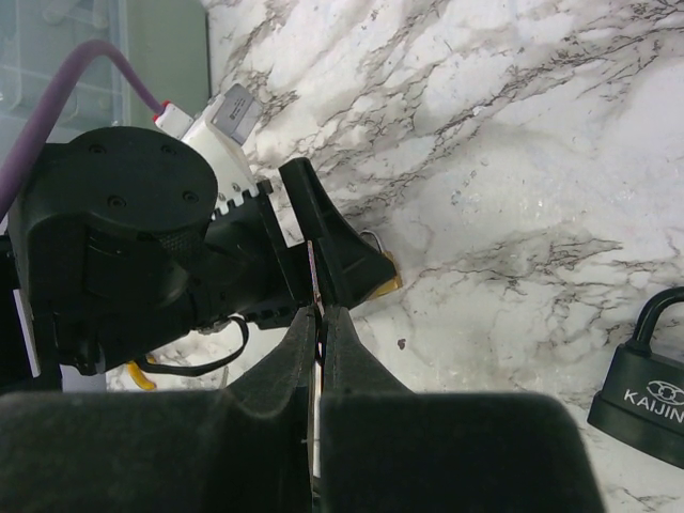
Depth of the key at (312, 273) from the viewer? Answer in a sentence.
From the lens, the key at (312, 273) is about 26 cm away.
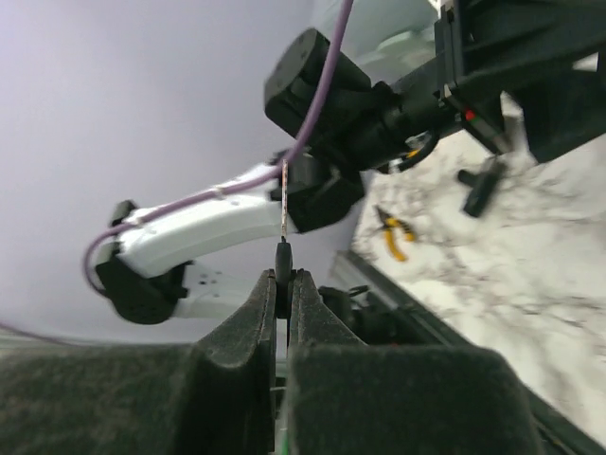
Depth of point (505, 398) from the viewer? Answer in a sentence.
From the lens, point (505, 398) is about 3 cm away.
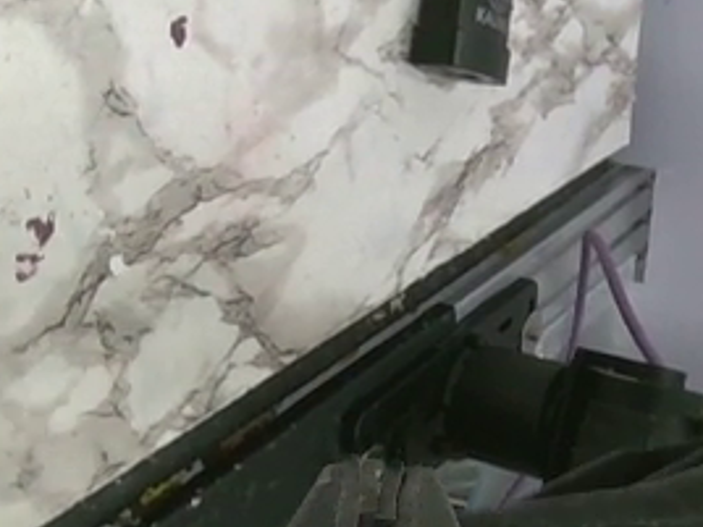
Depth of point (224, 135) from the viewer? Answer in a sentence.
From the lens, point (224, 135) is about 37 cm away.
